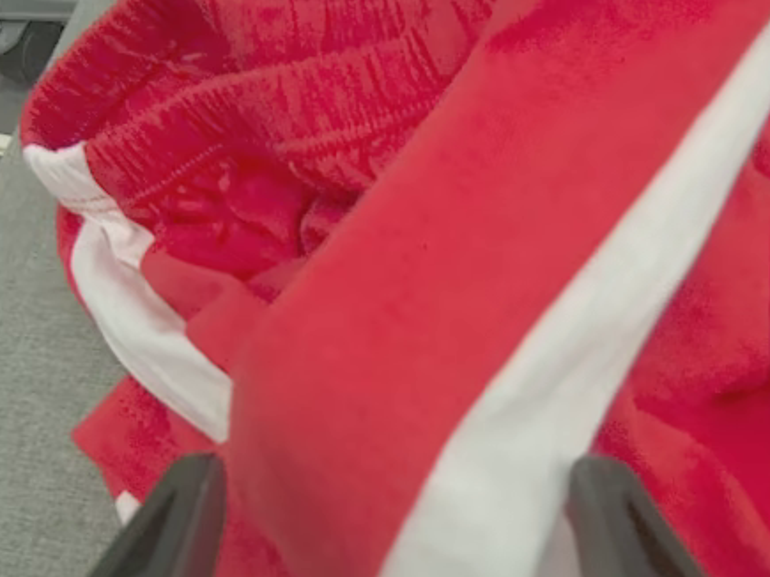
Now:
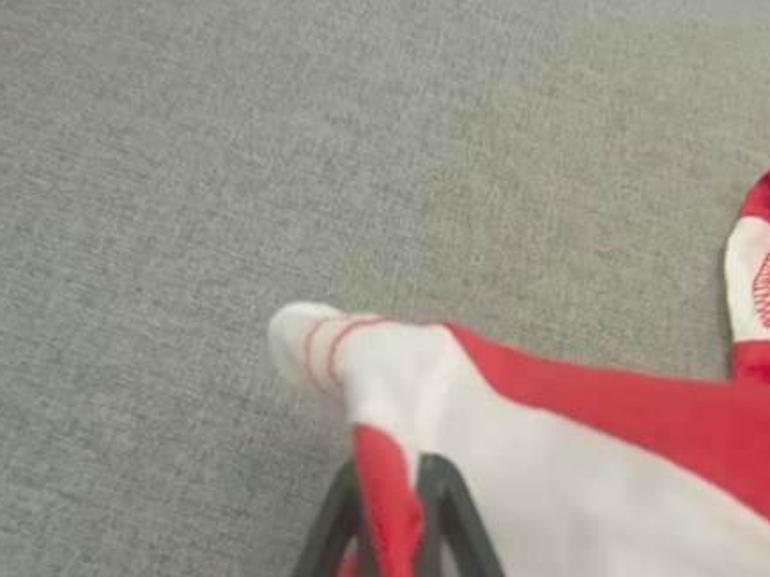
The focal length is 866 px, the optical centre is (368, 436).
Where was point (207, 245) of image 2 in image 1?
out of view
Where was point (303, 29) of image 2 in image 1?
out of view
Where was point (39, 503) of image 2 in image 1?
out of view
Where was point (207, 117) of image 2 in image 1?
out of view
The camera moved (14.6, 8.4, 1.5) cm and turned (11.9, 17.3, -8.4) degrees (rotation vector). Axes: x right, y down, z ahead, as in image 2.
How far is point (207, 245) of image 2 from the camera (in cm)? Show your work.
Match in image 1: out of view, so can't triangulate
Depth ≈ 17.4 cm
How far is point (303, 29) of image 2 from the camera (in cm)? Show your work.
Match in image 1: out of view, so can't triangulate
Depth ≈ 22.1 cm
